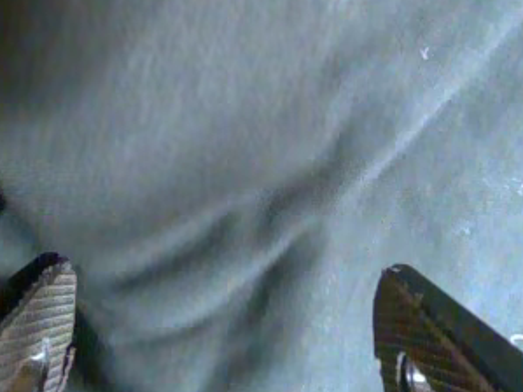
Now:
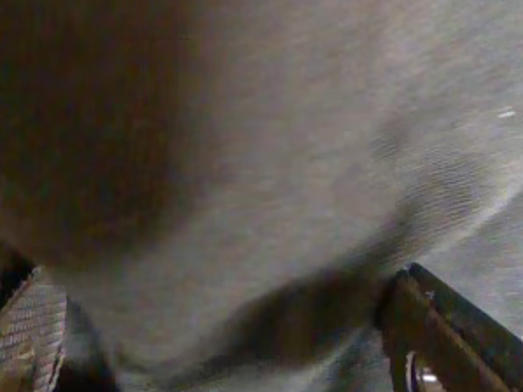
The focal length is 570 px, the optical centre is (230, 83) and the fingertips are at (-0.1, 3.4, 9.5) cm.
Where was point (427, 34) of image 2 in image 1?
out of view
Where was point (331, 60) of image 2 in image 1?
[289, 3]
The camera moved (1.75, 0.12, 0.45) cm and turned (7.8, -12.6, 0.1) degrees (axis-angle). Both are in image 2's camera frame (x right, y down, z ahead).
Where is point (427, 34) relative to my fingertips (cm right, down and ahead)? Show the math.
Same point in image 1: out of view, so can't triangulate
Estimated depth ≈ 9.7 cm
Right of the camera = (x - centre x) * depth / focal length = (427 - 230) * 9.7 / 570 = 3.4 cm
Down from the camera = (y - centre y) * depth / focal length = (34 - 83) * 9.7 / 570 = -0.8 cm
Offset = (right, down, depth) - fingertips = (3.4, -0.8, 9.7) - (-0.1, 3.4, 9.5) = (3.5, -4.2, 0.2) cm
Between the fingers? no
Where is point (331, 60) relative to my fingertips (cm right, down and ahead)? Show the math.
Same point in image 1: (289, 3)
Lens distortion: small
With the camera's turn undone = (289, 3) rotated by (-7.8, 12.6, -0.1) degrees = (420, 79)
Shift in x = 420 - 331 = 89 px
Pixels from centre = 420 - 230 = 190 px
Depth = (focal length * move right - pixels from centre * move ahead) / shift = (570 * 1.75 - 190 * 0.45) / 89 = (997.5 - 85.5) / 89 = 912 / 89 = 10.2 cm
Right of the camera = (x - centre x) * depth / focal length = (331 - 230) * 10.2 / 570 = 1.8 cm
Down from the camera = (y - centre y) * depth / focal length = (60 - 83) * 10.2 / 570 = -0.4 cm
Offset = (right, down, depth) - fingertips = (1.8, -0.4, 10.2) - (-0.1, 3.4, 9.5) = (1.9, -3.8, 0.7) cm
Between the fingers? no
